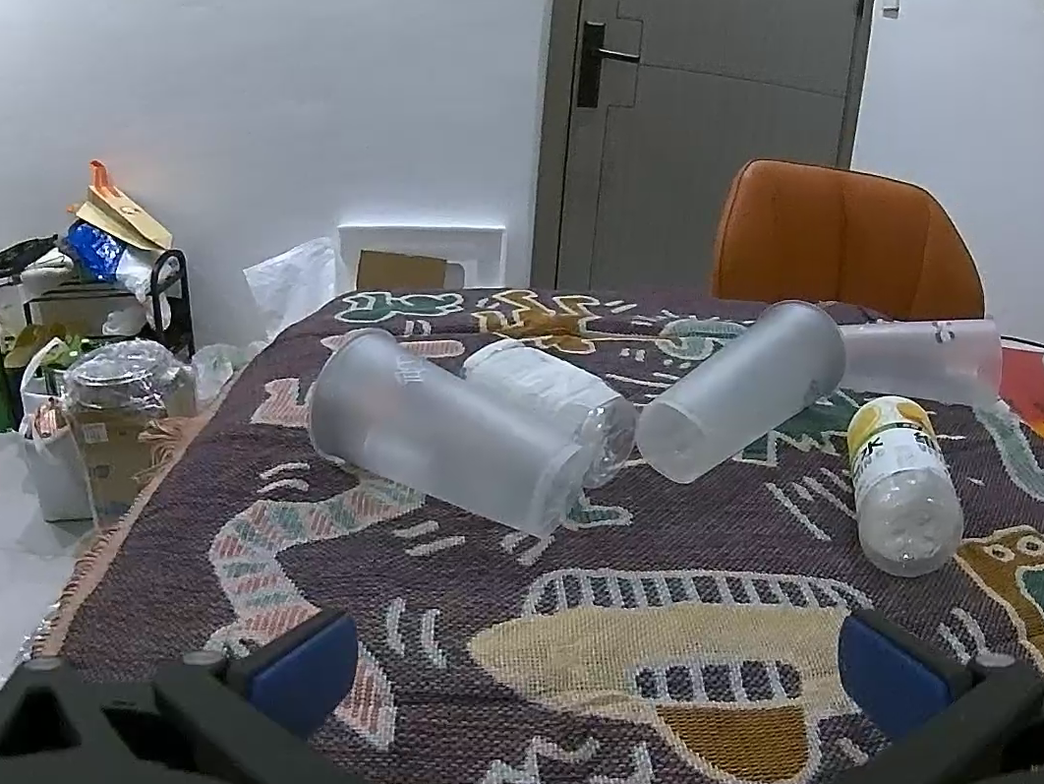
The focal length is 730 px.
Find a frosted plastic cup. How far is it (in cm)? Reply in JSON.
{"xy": [785, 363], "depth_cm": 49.9}
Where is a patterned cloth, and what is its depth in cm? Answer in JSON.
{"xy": [638, 660], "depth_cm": 31.6}
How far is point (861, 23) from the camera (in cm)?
170.4
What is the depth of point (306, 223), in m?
1.774
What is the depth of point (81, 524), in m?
1.378
